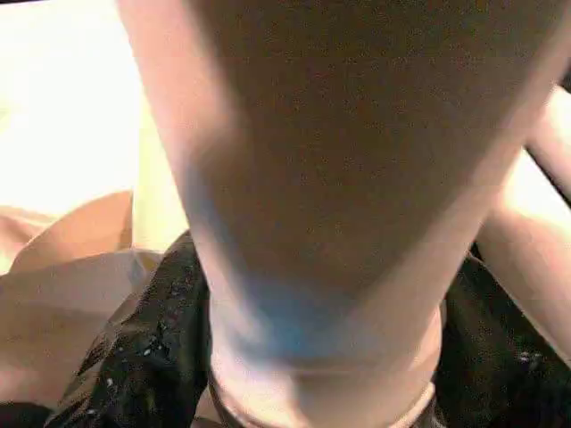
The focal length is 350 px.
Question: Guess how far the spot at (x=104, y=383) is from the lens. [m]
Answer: ~0.057 m.

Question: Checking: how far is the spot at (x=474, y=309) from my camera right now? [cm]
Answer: ~7.0 cm.

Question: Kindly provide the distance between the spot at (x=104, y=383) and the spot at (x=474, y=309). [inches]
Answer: ~2.7 in.

